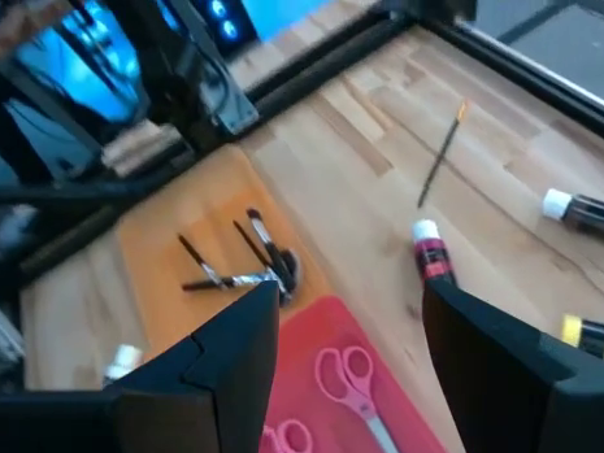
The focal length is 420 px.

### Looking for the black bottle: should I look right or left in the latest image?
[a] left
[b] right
[b]

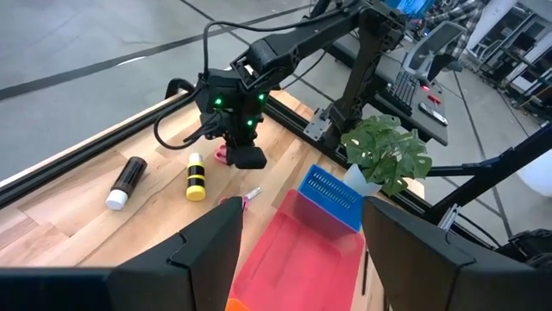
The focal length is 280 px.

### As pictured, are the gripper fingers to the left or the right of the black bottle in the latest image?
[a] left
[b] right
[b]

